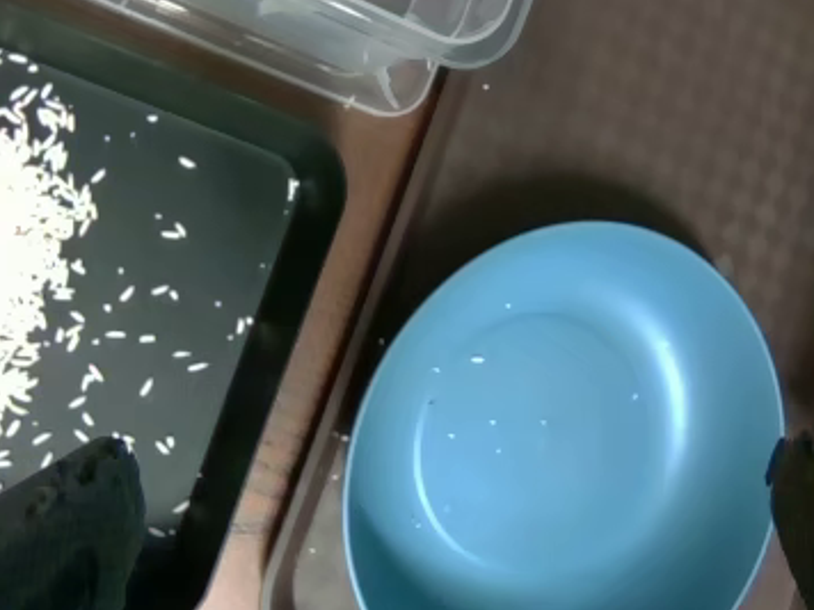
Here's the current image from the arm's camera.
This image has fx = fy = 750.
> How far should the hand move laterally to line up with the blue dish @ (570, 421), in inches? Tell me briefly.
From here, 2 inches to the right.
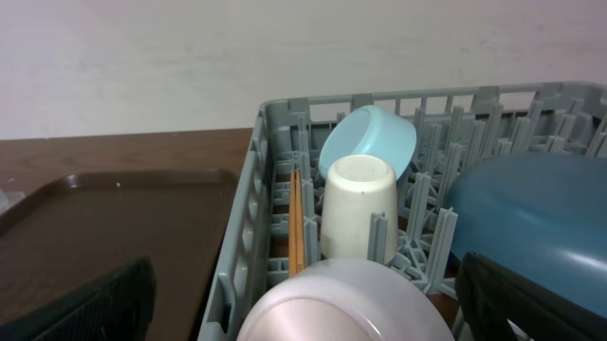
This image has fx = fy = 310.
> How far should the hand move laterally to line up with the light-blue bowl @ (374, 133), in inches? Tell me briefly.
From here, 3 inches to the right.
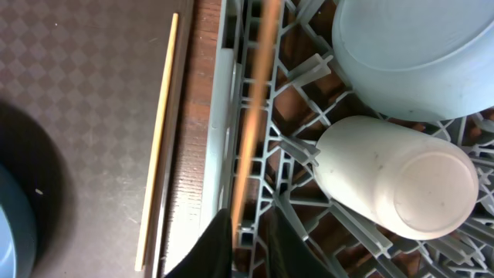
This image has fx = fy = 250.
> How far should the hand move laterally to line up with the light-blue bowl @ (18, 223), in inches? Tell me briefly.
From here, 7 inches to the left.
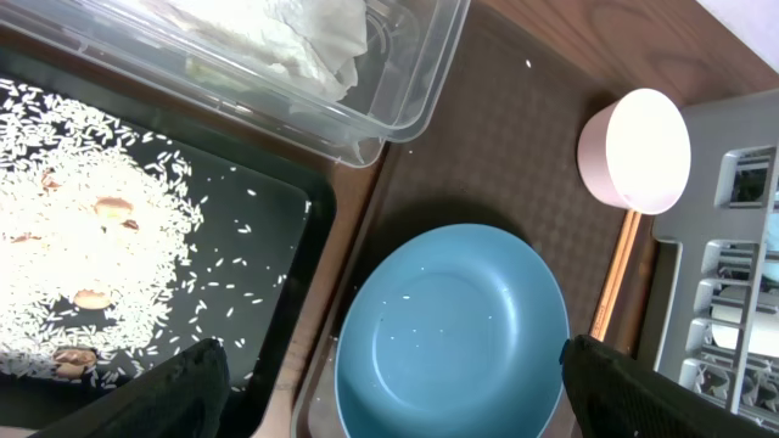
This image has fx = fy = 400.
> How far should the hand move laterally to line up with the blue dish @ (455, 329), in inches? Tell me briefly.
From here, 2 inches to the right.
